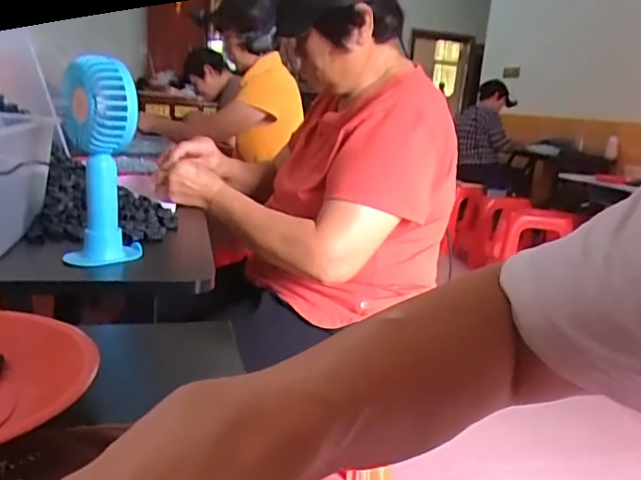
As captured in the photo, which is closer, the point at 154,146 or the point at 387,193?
the point at 387,193

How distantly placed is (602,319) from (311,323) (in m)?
0.673

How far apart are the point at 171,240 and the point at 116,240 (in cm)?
15.0

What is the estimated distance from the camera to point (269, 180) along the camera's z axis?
113.5 cm

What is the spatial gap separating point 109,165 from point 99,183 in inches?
0.91

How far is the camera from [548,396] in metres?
0.324

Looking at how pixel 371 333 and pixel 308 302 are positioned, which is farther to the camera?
pixel 308 302

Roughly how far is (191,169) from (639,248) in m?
0.783

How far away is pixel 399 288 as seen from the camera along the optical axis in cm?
95.1

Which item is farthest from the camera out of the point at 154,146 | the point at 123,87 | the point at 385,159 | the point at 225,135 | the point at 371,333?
the point at 225,135

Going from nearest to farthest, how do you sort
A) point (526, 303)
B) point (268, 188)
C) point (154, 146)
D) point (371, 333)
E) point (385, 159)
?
point (371, 333) → point (526, 303) → point (385, 159) → point (268, 188) → point (154, 146)

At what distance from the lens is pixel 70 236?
70.7cm

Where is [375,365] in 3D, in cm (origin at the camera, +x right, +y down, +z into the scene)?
(2.5, 5.6, 24.7)

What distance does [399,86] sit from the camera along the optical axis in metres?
0.922

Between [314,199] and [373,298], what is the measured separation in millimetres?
194

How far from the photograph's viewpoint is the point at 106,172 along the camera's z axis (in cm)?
60.7

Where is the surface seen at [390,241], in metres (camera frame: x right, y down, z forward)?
(0.118, 0.003, 0.921)

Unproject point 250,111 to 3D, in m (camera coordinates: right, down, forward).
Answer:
(-0.211, -0.391, 1.666)

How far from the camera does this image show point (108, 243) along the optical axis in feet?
2.012

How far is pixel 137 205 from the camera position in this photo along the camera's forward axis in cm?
84.5

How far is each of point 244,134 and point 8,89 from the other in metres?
0.801

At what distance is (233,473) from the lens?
0.534ft

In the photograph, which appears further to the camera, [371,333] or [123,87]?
[123,87]
